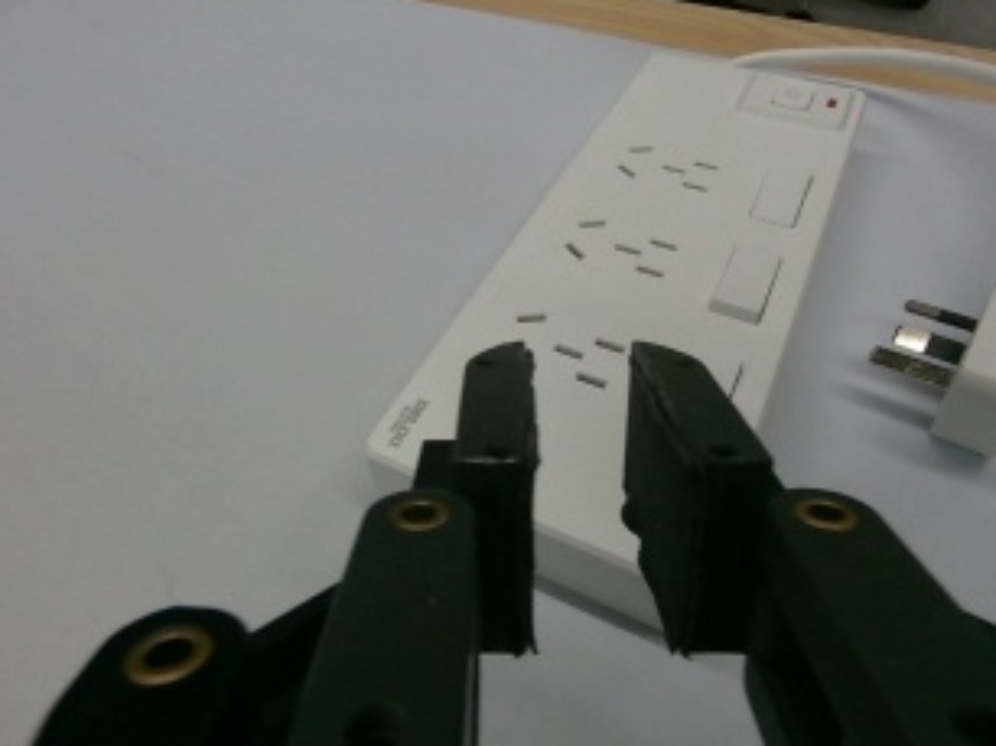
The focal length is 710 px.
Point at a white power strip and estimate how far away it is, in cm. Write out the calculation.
Pixel: (662, 249)
Edge pixels: (515, 240), (776, 372)
Apparent span = √((776 − 515)² + (372 − 240)²) = 292 px
Real span ≈ 8.5 cm
Depth = focal length × real span / apparent span = 710 × 8.5 / 292 = 20.7 cm
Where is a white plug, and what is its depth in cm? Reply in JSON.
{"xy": [991, 386], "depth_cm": 16.7}
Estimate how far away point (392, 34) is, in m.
0.361
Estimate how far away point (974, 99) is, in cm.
30.0
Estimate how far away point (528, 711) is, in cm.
15.3
